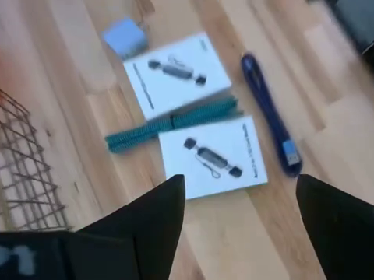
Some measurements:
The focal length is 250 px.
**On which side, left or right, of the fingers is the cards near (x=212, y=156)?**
That's left.

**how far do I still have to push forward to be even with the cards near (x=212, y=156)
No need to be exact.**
7 in from the fingertips.

